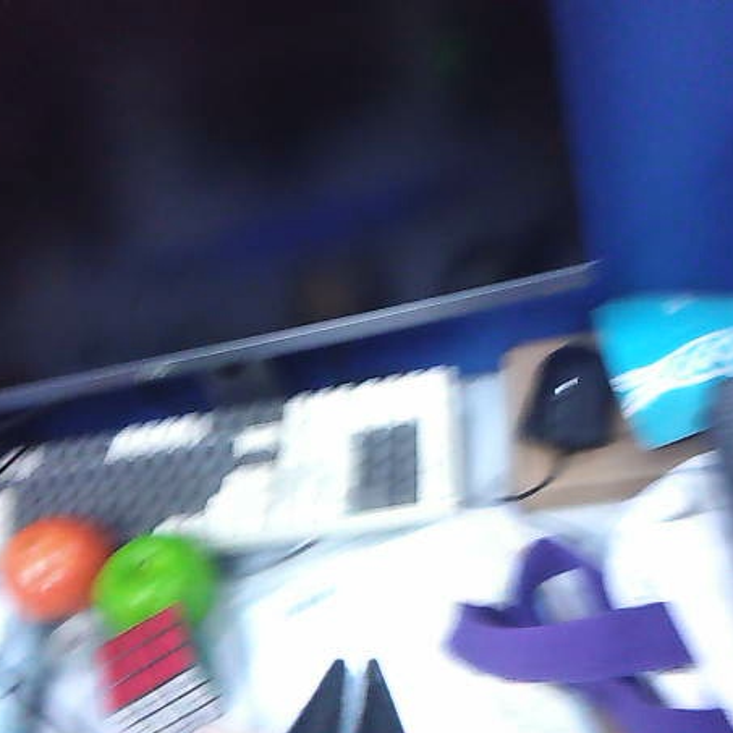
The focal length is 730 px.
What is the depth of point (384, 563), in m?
0.544
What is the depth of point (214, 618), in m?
0.554
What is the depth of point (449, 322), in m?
0.642
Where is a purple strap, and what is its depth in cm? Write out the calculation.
Position in the image: (596, 654)
Opposite edges: (600, 706), (656, 604)
Apparent size = √((656 - 600)² + (706 - 604)²) = 116 px
Real size ≈ 6.1 cm
Depth = focal length × real size / apparent size = 730 × 6.1 / 116 = 38.4 cm
